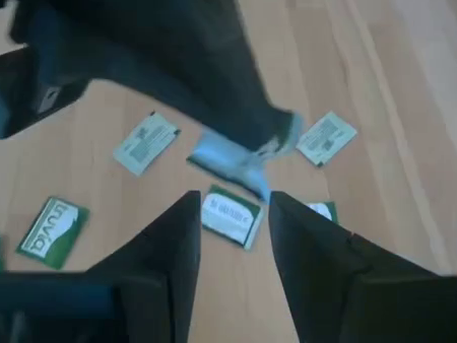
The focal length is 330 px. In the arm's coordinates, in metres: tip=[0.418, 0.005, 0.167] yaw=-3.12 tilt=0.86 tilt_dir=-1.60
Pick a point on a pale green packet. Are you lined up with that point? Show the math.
Pale green packet: pixel (331, 133)
Spot straight below the gripper: (203, 289)
Gap right in the picture ~ 0.128 m
Gap up in the picture ~ 0.147 m
Picture right, in the arm's axes = (cos(yaw), sin(yaw)) = (cos(-3.12), sin(-3.12)) = (-1.000, -0.022)
Picture up, in the arm's axes = (-sin(yaw), cos(yaw)) = (0.022, -1.000)
Move = gap right * picture right + gap up * picture up = 0.128 * (-1.000, -0.022) + 0.147 * (0.022, -1.000) = (-0.125, -0.150) m
New position = tip + move = (0.418, 0.005) + (-0.125, -0.150) = (0.293, -0.145) m
Length of the move = sqrt((-0.125)**2 + (-0.150)**2) = 0.195 m
Lined up (within 0.02 m)? 0.195 >= 0.02, so no
